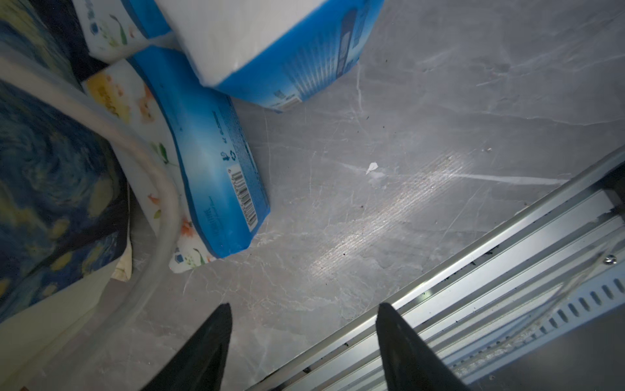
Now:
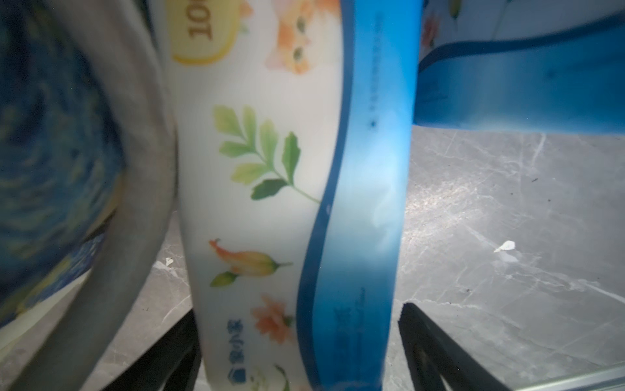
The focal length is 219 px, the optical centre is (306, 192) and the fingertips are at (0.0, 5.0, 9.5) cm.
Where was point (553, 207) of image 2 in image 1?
[388, 130]
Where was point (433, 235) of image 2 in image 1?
[321, 176]
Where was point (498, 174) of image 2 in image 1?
[343, 123]
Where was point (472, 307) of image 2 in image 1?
[370, 217]
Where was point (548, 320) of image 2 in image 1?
[427, 209]
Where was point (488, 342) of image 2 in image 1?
[394, 240]
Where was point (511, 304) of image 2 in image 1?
[395, 206]
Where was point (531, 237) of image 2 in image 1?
[385, 155]
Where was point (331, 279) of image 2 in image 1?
[196, 196]
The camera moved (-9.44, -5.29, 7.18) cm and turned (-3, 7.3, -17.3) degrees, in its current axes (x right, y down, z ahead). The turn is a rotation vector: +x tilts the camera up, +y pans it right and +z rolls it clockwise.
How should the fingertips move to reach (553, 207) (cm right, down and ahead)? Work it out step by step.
Same point in image 1: (388, 130)
Lens distortion: small
With the camera's turn undone = (388, 130) rotated by (3, -7.3, 17.3) degrees = (374, 143)
Disparity in x = 374 - 553 = -179 px
Pixels from centre = 374 - 306 = 68 px
Depth = (focal length * move right - pixels from centre * move ahead) / disparity = (219 * (-9.44) - 68 * 7.18) / (-179) = (-2067.36 - 488.24) / (-179) = -2555.6 / (-179) = 14.3 cm
Right of the camera = (x - centre x) * depth / focal length = (553 - 306) * 14.3 / 219 = 16.1 cm
Down from the camera = (y - centre y) * depth / focal length = (207 - 192) * 14.3 / 219 = 1.0 cm
Offset = (right, down, depth) - fingertips = (16.1, 1.0, 14.3) - (0.0, 5.0, 9.5) = (16.1, -4.0, 4.8) cm
Between the fingers? no
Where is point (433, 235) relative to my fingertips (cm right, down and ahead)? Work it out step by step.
Same point in image 1: (321, 176)
Lens distortion: small
With the camera's turn undone = (321, 176) rotated by (3, -7.3, 17.3) degrees = (299, 166)
Disparity in x = 299 - 433 = -134 px
Pixels from centre = 299 - 306 = -7 px
Depth = (focal length * move right - pixels from centre * move ahead) / disparity = (219 * (-9.44) - (-7) * 7.18) / (-134) = (-2067.36 - (-50.26)) / (-134) = -2017.1 / (-134) = 15.1 cm
Right of the camera ≈ 8.8 cm
Down from the camera ≈ 2.8 cm
Offset = (right, down, depth) - fingertips = (8.8, 2.8, 15.1) - (0.0, 5.0, 9.5) = (8.8, -2.2, 5.6) cm
Between the fingers? no
